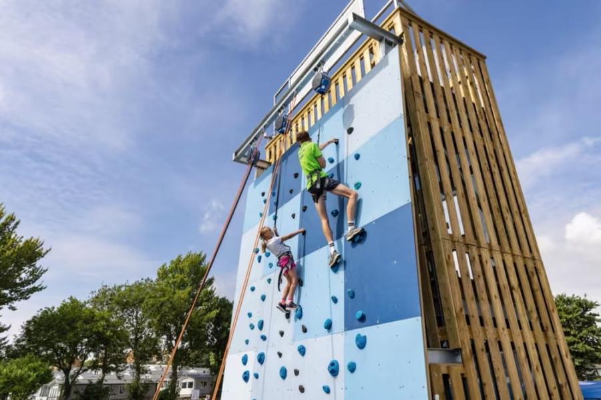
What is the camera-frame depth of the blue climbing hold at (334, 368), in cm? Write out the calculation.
Edges: (334, 359), (334, 377)
Real size parallel to the image plane ≈ 18.1 cm
Apparent size = 377 - 359 = 18 px
Focal length ≈ 340 px
Distance = focal length * real size / apparent size = 340 * 18.1 / 18 = 341.9 cm
